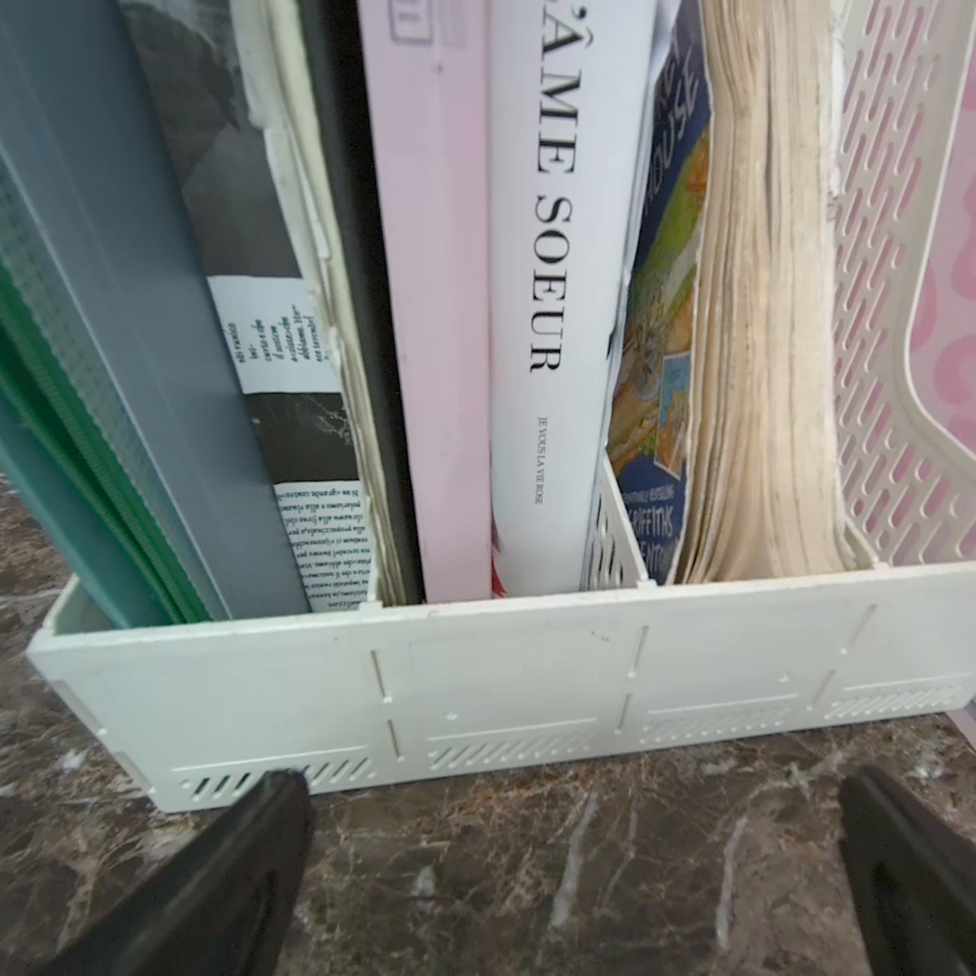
1. What's the fingertip-to-target distance if the target is the white storage box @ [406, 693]? Round it.
The gap between the jaw tips and the white storage box is about 9 cm.
